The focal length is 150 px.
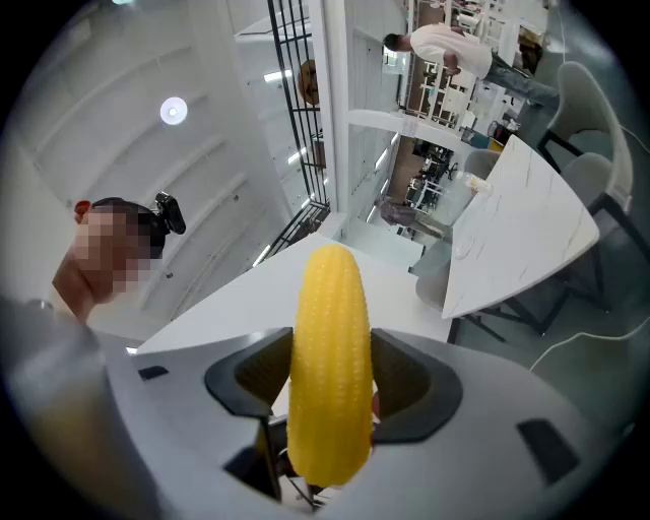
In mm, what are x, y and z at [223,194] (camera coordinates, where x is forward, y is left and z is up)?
(4187, 3422, 2032)

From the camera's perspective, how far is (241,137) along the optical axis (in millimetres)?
3369

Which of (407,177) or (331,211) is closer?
(331,211)

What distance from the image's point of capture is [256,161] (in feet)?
13.37

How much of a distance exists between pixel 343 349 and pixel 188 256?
6.00 meters

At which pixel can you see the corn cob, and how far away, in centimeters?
[328,355], 9.1 centimeters

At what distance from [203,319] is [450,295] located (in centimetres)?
218.1

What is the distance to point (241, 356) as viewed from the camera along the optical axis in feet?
0.20

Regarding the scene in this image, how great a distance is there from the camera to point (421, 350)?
0.214 ft

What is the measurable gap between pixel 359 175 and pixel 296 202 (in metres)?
2.72

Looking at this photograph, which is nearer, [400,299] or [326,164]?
[400,299]

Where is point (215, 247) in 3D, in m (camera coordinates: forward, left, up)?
(4.722, 4.052, 0.353)

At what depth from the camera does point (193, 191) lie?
11.429ft

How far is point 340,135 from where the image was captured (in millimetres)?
2336

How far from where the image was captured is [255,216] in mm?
5668

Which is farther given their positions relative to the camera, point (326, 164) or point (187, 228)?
point (187, 228)

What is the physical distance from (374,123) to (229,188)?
183.52 inches

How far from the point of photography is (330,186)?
3.46 m
